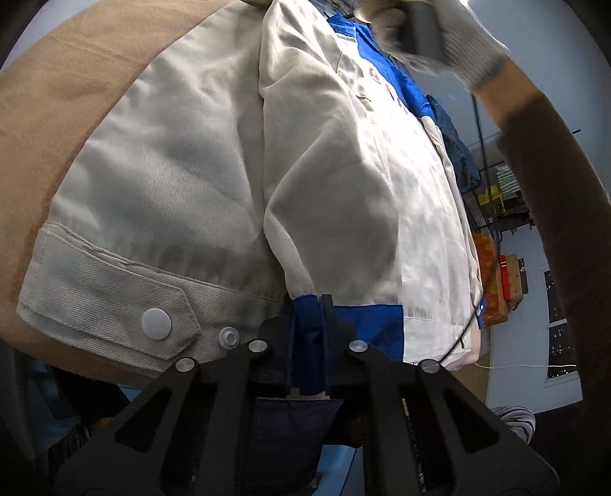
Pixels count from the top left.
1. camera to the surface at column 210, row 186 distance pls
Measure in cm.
Approximately 13.1 centimetres.
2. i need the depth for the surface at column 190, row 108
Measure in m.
Depth: 0.131 metres.
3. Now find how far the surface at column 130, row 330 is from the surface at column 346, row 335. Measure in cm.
My estimate is 10.0 centimetres.
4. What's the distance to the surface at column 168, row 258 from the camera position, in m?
Close to 0.107 metres.
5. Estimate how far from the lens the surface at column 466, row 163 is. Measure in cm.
About 61.9 centimetres from the camera.
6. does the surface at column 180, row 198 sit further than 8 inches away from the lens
no
